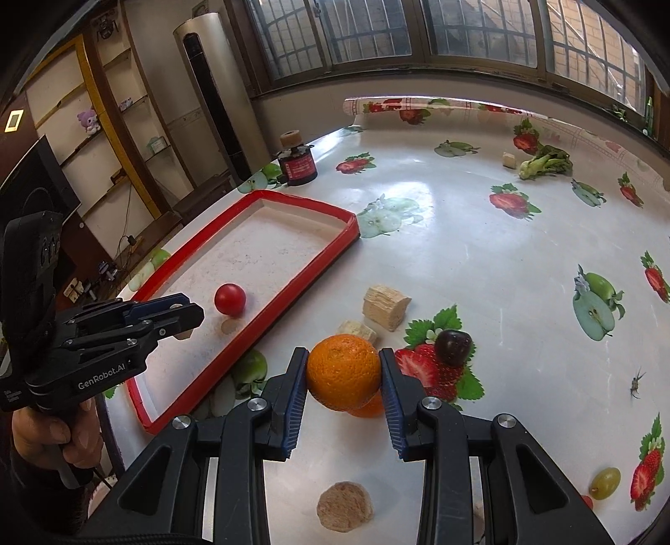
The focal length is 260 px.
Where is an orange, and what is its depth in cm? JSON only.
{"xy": [342, 372], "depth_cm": 9.8}
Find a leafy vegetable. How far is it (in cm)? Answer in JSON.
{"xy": [545, 164], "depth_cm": 29.1}
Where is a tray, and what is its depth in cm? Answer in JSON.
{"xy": [310, 273], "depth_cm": 23.4}
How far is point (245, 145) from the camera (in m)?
1.631
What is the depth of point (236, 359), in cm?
20.2
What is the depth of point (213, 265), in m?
0.311
